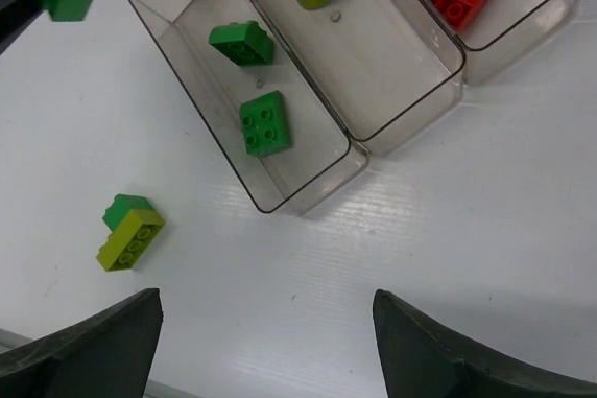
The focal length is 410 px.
Q: State which way the short green brick at (122, 204) must move sideways for it to be horizontally centred in the photo.
[A] right
[B] left
A: A
Q: Which horizontal direction should the yellow-green brick at (127, 242) be moved so that it is in the centre of the image, not off to one side?
[A] right
[B] left
A: A
